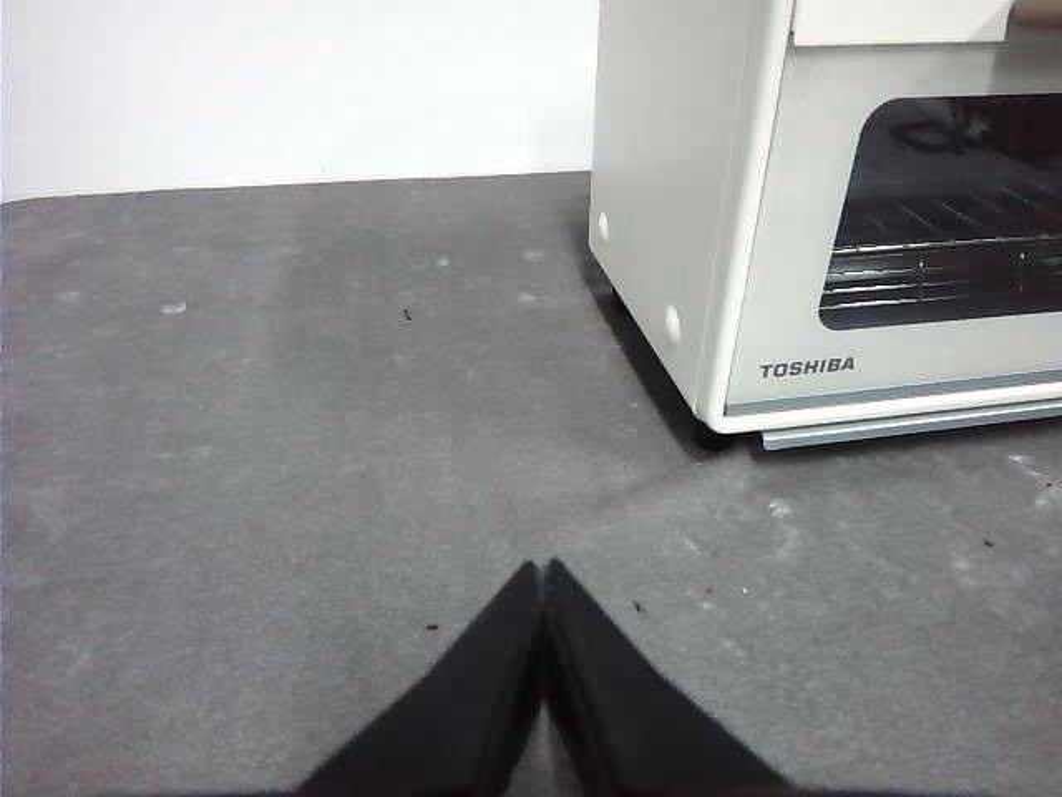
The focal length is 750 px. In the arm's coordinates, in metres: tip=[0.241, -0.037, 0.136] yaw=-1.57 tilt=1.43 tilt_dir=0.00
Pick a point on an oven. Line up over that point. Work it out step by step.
Oven: pixel (699, 218)
Where the gripper would land: below the image
Gap right in the image ≈ 0.061 m
Gap up in the image ≈ 0.200 m
Image right, in the arm's axes = (cos(yaw), sin(yaw)) = (cos(-1.57), sin(-1.57)) = (0.001, -1.000)
Image up, in the arm's axes = (-sin(yaw), cos(yaw)) = (1.000, 0.001)
Move = gap right × image right + gap up × image up = 0.061 × (0.001, -1.000) + 0.200 × (1.000, 0.001) = (0.200, -0.061) m
New position = tip + move = (0.241, -0.037) + (0.200, -0.061) = (0.441, -0.098) m
Length of the move = √(0.200² + (-0.061)²) = 0.209 m
Lined up to begin with (within 0.02 m)? 0.209 ≥ 0.02, so no
